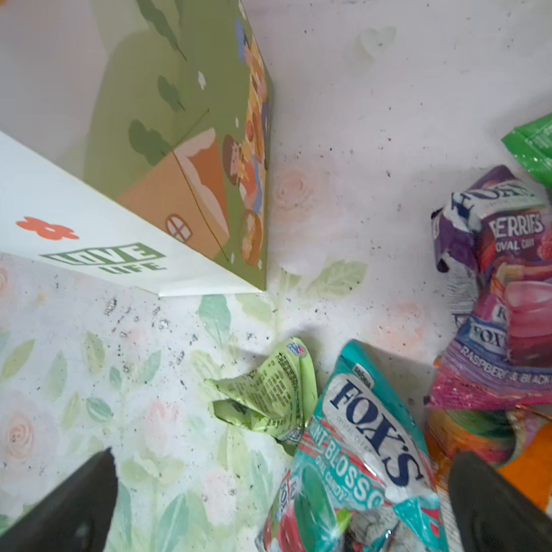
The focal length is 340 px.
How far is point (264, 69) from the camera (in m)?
0.32
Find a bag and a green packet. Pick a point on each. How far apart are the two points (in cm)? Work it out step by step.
Bag: at (534, 349), depth ~ 19.2 cm
Green packet: at (270, 404), depth ~ 24.2 cm
Offset in the image plane ~ 15.7 cm
Depth offset = 24.2 - 19.2 = 5.0 cm
Straight-line distance = sqrt(offset in the image plane**2 + depth offset**2) = sqrt(15.7**2 + 5.0**2) = 16.5 cm
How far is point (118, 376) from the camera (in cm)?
33.5
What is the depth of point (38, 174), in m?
0.12
